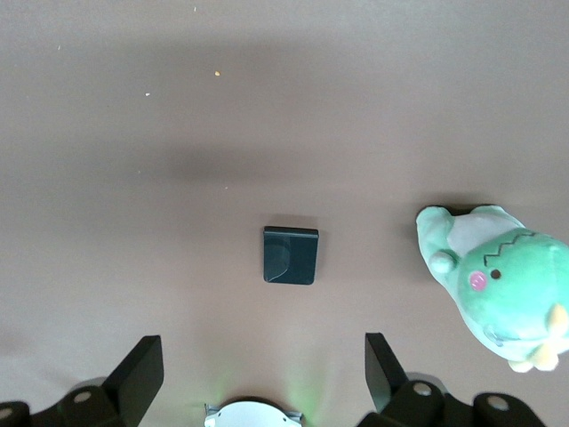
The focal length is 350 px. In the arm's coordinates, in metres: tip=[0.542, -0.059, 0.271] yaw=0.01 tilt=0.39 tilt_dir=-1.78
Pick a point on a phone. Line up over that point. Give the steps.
Phone: at (291, 255)
Going straight down, the gripper lands at: (295, 155)
Offset right in the picture ≈ -0.004 m
Offset up in the picture ≈ -0.133 m
Picture right, in the arm's axes = (cos(yaw), sin(yaw)) = (cos(0.01), sin(0.01)) = (1.000, 0.010)
Picture up, in the arm's axes = (-sin(yaw), cos(yaw)) = (-0.010, 1.000)
Move = offset right × picture right + offset up × picture up = -0.004 × (1.000, 0.010) + (-0.133) × (-0.010, 1.000) = (-0.003, -0.133) m
New position = tip + move = (0.542, -0.059) + (-0.003, -0.133) = (0.539, -0.192) m
Distance to move = √((-0.003)² + (-0.133)²) = 0.133 m
Lined up before the move (within 0.02 m)? 0.133 ≥ 0.02, so no
